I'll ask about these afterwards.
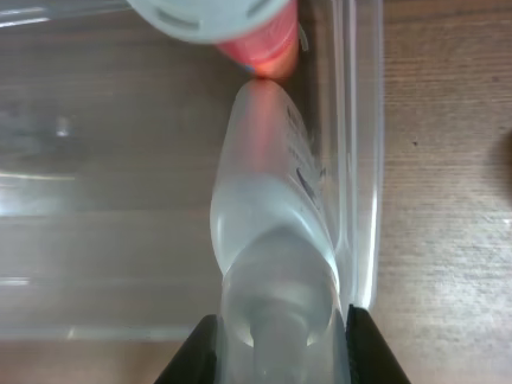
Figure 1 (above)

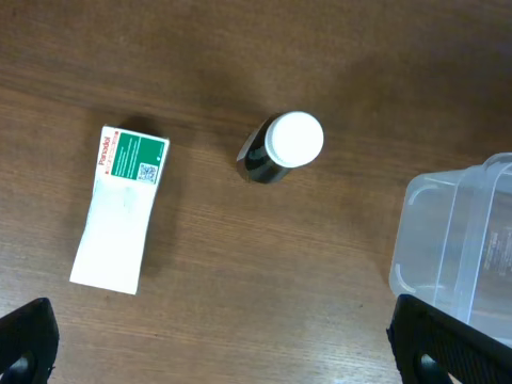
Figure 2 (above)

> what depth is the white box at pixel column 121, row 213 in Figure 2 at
About 249mm.
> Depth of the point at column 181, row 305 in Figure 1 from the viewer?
About 267mm.
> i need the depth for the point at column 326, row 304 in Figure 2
About 315mm.
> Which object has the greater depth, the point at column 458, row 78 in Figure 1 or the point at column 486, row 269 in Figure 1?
The point at column 486, row 269 in Figure 1.
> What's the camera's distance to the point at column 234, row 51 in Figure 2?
About 298mm.
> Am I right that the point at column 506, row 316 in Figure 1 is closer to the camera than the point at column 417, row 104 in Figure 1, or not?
Nope.
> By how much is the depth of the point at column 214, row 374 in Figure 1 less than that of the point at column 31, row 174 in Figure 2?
192mm.
